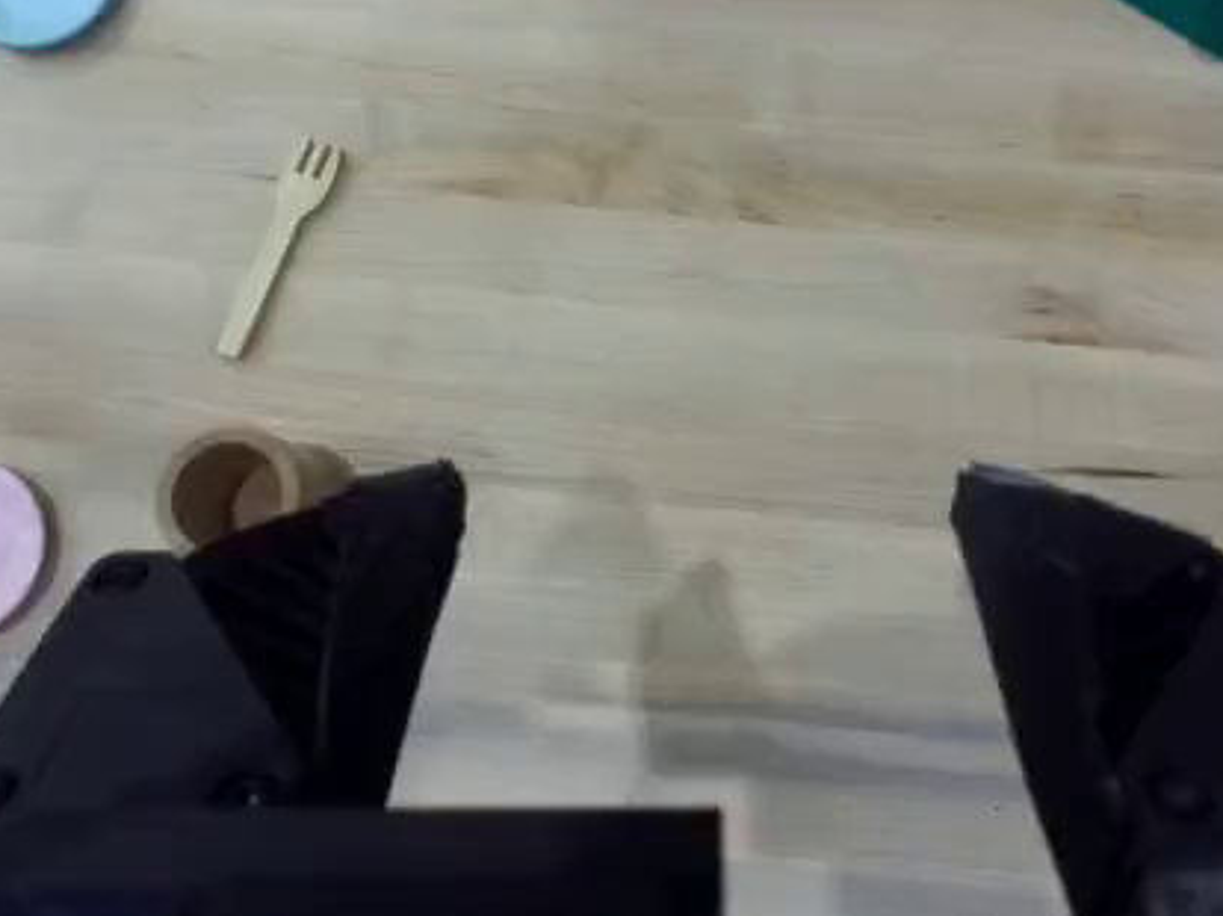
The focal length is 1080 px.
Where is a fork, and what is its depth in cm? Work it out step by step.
Location: (308, 178)
Endpoints: (216, 349), (325, 146)
Span in the image = sqrt((325 - 216)**2 + (349 - 146)**2) = 230 px
Physical span ~ 10.9 cm
Distance = focal length * physical span / span in the image = 1080 * 10.9 / 230 = 51.2 cm
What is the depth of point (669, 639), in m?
0.467
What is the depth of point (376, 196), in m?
0.513
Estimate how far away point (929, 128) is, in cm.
51.7
